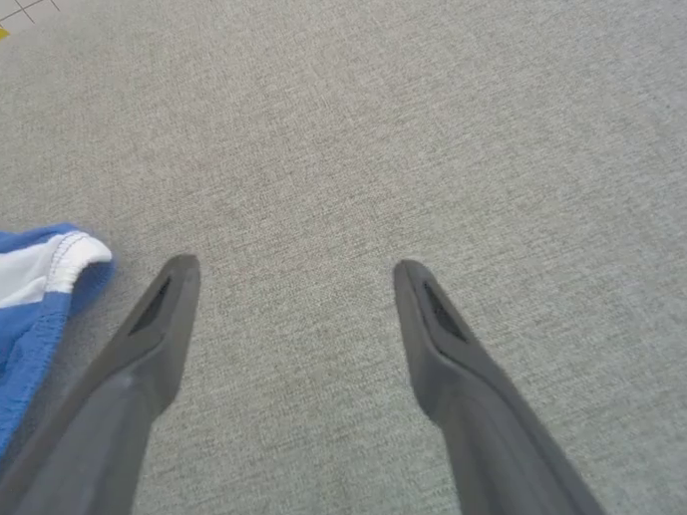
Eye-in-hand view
From where the picture was taken, the surface at [133, 381] is about 2.9 inches away.
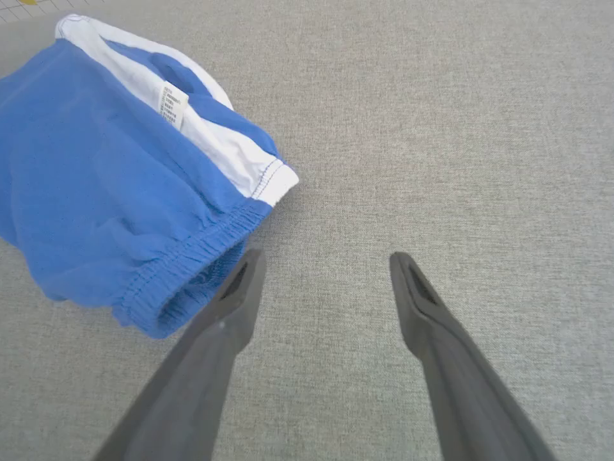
From where the picture was taken, the surface at [405, 381] is about 6.0 inches away.
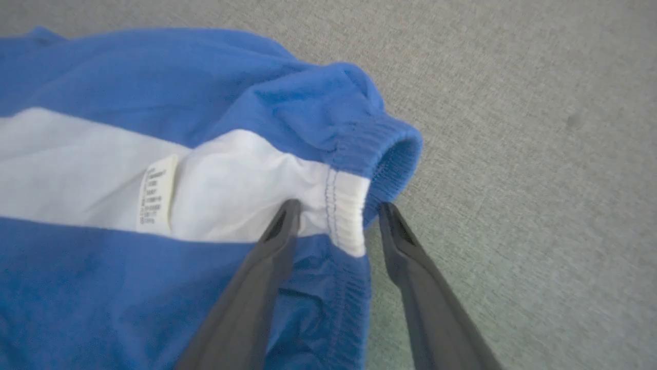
From where the picture was taken, the surface at [554, 283] is about 4.1 inches away.
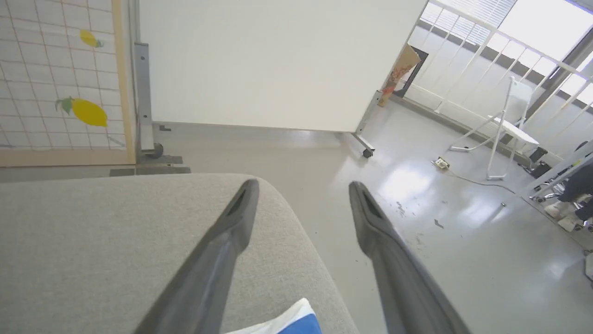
From where the picture was taken, the surface at [159, 260] is about 10.5 inches away.
